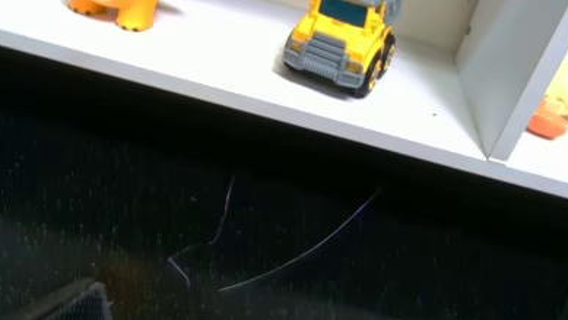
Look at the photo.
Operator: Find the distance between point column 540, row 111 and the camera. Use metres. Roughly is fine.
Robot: 0.34m.
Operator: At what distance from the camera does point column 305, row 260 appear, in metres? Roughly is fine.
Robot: 0.32m.
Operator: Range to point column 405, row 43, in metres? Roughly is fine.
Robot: 0.45m.
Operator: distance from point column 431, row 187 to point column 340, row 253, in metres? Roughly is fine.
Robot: 0.13m.
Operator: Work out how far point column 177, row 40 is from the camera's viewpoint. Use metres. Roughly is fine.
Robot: 0.34m.
